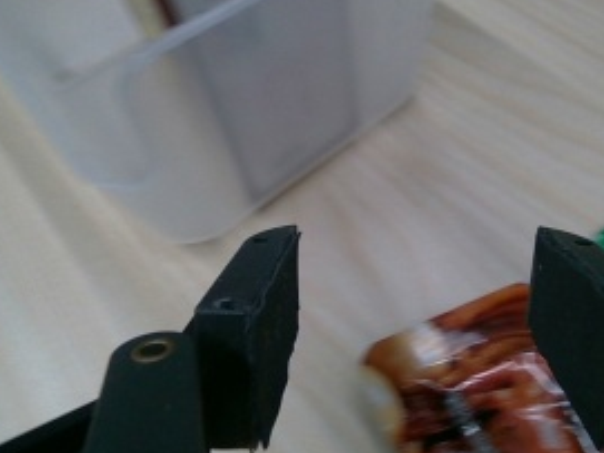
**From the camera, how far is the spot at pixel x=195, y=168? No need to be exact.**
15 centimeters, roughly.

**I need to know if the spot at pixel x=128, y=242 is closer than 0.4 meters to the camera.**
Yes.

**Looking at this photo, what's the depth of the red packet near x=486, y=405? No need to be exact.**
It's about 14 centimeters away.

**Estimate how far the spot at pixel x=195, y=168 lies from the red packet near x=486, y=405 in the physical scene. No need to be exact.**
Roughly 11 centimeters in a straight line.

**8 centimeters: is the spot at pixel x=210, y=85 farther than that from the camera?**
Yes.

